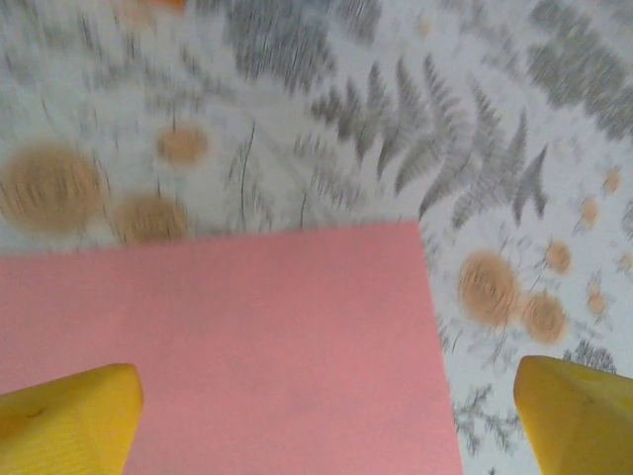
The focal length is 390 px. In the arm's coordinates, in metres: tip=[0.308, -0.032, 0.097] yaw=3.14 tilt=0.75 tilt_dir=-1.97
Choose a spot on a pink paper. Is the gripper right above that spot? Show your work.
Pink paper: pixel (284, 350)
Spot straight below the gripper: (264, 357)
Gap right in the picture: about 0.009 m
Gap up in the picture: about 0.002 m
Picture right, in the arm's axes = (cos(yaw), sin(yaw)) = (cos(3.14), sin(3.14)) = (-1.000, 0.002)
Picture up, in the arm's axes = (-sin(yaw), cos(yaw)) = (-0.002, -1.000)
Move = gap right * picture right + gap up * picture up = 0.009 * (-1.000, 0.002) + 0.002 * (-0.002, -1.000) = (-0.009, -0.002) m
Target = tip + move = (0.308, -0.032) + (-0.009, -0.002) = (0.299, -0.034) m
Length of the move = sqrt((-0.009)^2 + (-0.002)^2) = 0.009 m
Lined up (within 0.02 m)? 0.009 < 0.02, so yes
